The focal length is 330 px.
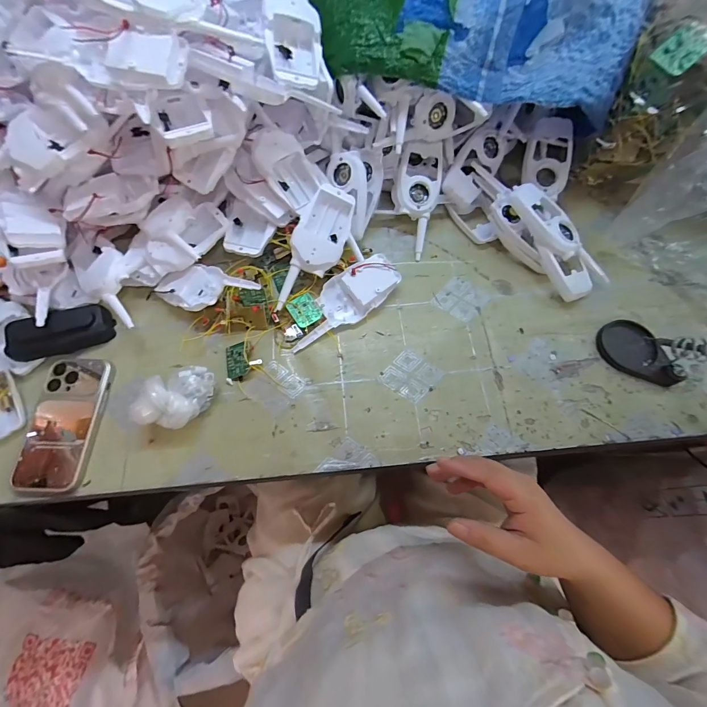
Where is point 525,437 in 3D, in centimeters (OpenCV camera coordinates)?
(19.3, 9.4, 37.3)

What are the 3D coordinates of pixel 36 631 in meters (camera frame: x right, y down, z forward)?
(-0.644, 0.564, 0.678)

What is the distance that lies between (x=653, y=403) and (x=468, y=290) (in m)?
0.25

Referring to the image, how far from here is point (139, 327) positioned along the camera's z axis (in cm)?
43.0

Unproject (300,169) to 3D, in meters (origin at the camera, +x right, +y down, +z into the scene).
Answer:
(-0.070, -0.243, 0.441)

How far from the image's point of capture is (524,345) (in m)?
0.41

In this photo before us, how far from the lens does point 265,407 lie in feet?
1.28

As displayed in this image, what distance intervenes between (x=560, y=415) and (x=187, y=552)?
0.89m

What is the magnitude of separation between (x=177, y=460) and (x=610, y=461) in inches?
32.00

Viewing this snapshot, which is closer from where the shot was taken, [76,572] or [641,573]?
[641,573]

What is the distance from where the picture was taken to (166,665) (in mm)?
598

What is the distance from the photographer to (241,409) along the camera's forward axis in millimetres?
393

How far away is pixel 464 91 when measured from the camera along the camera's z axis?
385 millimetres

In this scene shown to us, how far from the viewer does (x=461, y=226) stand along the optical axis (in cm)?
47.7

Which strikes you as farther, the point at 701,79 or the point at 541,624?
the point at 701,79

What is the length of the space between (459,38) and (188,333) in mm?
460

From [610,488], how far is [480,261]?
22.69 inches

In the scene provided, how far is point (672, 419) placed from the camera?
14.83 inches

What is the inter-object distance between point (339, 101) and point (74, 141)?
11.92 inches

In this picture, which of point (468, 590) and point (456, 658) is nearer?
point (456, 658)

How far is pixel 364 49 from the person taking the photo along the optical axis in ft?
1.22

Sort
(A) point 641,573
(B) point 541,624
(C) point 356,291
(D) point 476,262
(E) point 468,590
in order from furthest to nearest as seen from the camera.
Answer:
(A) point 641,573, (D) point 476,262, (C) point 356,291, (E) point 468,590, (B) point 541,624

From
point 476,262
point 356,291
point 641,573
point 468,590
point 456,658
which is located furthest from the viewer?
point 641,573
